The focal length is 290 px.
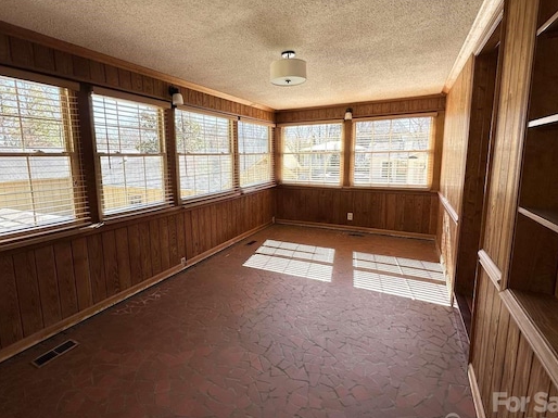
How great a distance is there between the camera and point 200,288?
123 inches

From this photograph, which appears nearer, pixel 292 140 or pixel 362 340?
pixel 362 340

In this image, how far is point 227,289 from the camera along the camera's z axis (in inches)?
123

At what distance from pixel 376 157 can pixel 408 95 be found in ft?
3.68

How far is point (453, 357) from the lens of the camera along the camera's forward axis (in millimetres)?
2197

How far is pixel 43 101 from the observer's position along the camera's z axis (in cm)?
208

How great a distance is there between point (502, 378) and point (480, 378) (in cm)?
39

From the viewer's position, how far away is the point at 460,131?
301 centimetres

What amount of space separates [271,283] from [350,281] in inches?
34.5

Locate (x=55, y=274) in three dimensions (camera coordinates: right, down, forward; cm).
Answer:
(-185, 53, 228)

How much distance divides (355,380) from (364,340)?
45cm

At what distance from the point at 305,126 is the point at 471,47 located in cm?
326

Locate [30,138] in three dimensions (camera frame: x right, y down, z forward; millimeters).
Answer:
(-1885, -539, 2022)

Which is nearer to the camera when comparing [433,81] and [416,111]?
[433,81]

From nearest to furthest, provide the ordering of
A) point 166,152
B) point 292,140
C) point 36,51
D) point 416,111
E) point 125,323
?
point 36,51 → point 125,323 → point 166,152 → point 416,111 → point 292,140

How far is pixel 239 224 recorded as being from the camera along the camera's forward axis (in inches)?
190

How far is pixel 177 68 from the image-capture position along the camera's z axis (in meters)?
2.84

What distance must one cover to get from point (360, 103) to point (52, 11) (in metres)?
4.44

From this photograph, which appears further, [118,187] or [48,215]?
[118,187]

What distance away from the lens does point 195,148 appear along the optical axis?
369 centimetres

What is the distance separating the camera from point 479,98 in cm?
256

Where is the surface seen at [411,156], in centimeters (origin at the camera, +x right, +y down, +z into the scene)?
(218, -89, 494)

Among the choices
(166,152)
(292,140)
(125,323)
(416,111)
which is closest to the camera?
(125,323)
